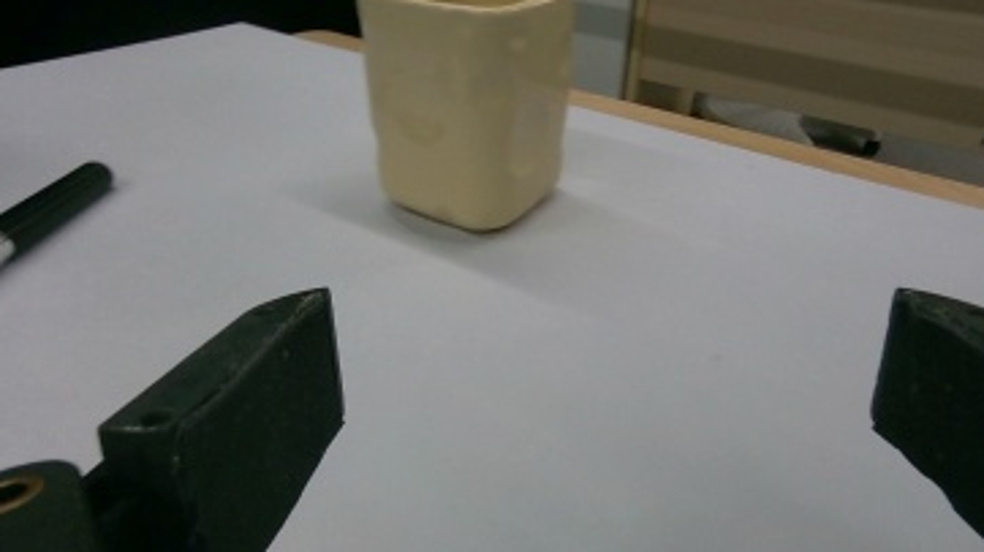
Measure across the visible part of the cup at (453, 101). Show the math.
Physical size ≈ 9.8 cm
Endpoints: (371, 101), (566, 101)
Apparent size = 566 − 371 = 195 px
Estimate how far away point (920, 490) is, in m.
0.194
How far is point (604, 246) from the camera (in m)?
0.307
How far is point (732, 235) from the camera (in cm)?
32.2
